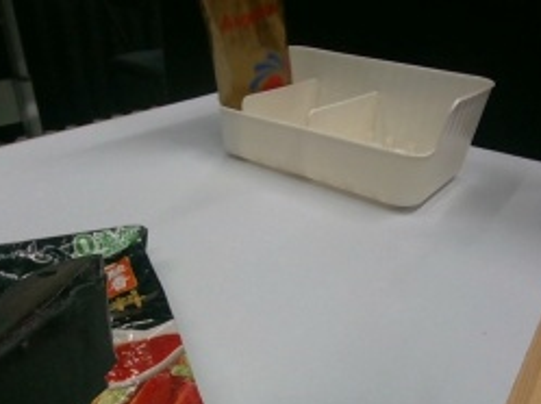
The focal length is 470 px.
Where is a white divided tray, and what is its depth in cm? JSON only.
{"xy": [368, 124], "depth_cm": 49.3}
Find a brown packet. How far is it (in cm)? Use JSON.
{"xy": [246, 27], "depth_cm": 43.3}
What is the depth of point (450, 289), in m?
0.307
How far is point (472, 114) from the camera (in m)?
0.403
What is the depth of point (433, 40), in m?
0.815
